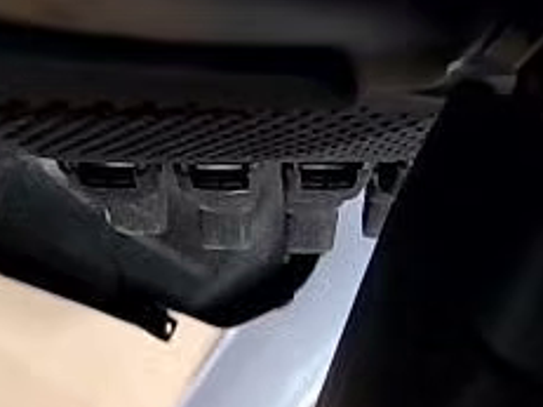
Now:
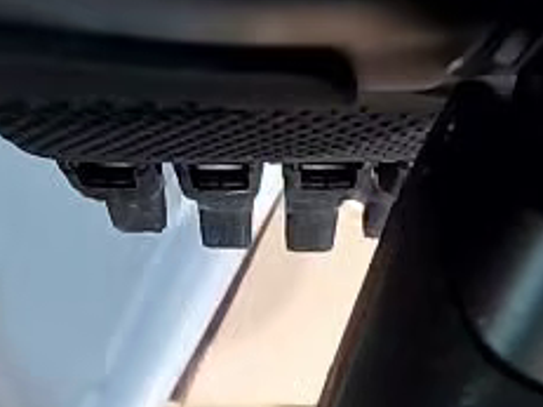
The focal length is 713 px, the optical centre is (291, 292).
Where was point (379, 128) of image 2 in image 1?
on the gripper
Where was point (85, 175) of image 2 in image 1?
on the gripper
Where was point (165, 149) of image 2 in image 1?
on the gripper
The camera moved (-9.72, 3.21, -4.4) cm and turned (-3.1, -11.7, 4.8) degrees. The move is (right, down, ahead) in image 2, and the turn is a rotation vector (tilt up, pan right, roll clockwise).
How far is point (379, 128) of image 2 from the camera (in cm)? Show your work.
In image 1: it moves with the camera, so can't triangulate
Depth by eye ~ 8.3 cm
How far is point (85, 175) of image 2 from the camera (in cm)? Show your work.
In image 1: it moves with the camera, so can't triangulate
Depth by eye ~ 11.9 cm
